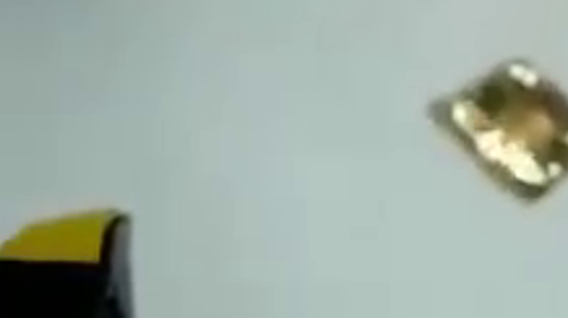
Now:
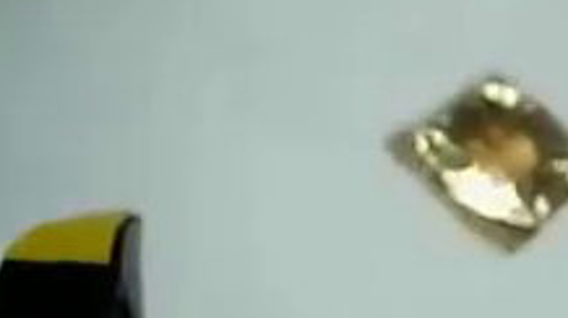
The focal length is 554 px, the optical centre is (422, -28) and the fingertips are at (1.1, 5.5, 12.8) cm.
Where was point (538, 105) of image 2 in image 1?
[554, 86]
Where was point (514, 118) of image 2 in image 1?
[534, 96]
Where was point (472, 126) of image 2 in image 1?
[499, 100]
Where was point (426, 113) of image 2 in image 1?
[460, 86]
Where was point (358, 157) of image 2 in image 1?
[395, 123]
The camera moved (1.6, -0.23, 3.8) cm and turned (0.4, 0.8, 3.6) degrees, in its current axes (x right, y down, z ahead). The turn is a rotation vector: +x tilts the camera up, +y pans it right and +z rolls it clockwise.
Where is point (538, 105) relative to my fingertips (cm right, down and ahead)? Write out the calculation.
Same point in image 1: (554, 86)
Lens distortion: small
Corrected for the turn = (554, 86) rotated by (-0.4, -0.8, -3.6) degrees = (553, 81)
Disparity in y = 81 - 105 = -24 px
Pixels from centre = 81 - (-28) = 109 px
Depth = (focal length · move down - pixels from centre · move ahead) / disparity = (554 · (-0.23) - 109 · 3.8) / (-24) = (-127.42 - 414.2) / (-24) = -541.62 / (-24) = 22.6 cm
Right of the camera ≈ 4.8 cm
Down from the camera ≈ 5.6 cm
Offset = (right, down, depth) - fingertips = (4.8, 5.6, 22.6) - (1.1, 5.5, 12.8) = (3.7, 0.1, 9.8) cm
Between the fingers? no
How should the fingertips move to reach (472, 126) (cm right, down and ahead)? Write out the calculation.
Same point in image 1: (499, 100)
Lens distortion: small
Corrected for the turn = (499, 100) rotated by (-0.4, -0.8, -3.6) degrees = (499, 99)
Disparity in x = 499 - 472 = 27 px
Pixels from centre = 499 - 422 = 77 px
Depth = (focal length · move right - pixels from centre · move ahead) / disparity = (554 · 1.6 - 77 · 3.8) / 27 = (886.4 - 292.6) / 27 = 593.8 / 27 = 22.0 cm
Right of the camera ≈ 2.0 cm
Down from the camera ≈ 6.3 cm
Offset = (right, down, depth) - fingertips = (2.0, 6.3, 22.0) - (1.1, 5.5, 12.8) = (0.9, 0.8, 9.2) cm
Between the fingers? no
